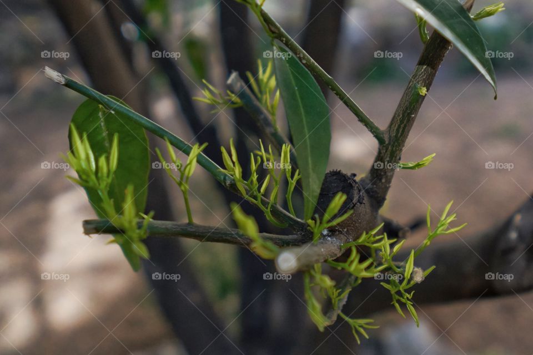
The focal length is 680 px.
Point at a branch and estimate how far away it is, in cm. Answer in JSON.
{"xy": [171, 137], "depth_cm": 27.2}
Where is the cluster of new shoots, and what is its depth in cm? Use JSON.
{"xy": [372, 269], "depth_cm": 24.5}
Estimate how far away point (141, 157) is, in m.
0.294
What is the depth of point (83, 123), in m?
0.292
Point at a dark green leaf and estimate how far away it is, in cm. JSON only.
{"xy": [127, 158], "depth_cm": 29.4}
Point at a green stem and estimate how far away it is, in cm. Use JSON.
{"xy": [195, 232], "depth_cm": 25.2}
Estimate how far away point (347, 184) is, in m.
0.297
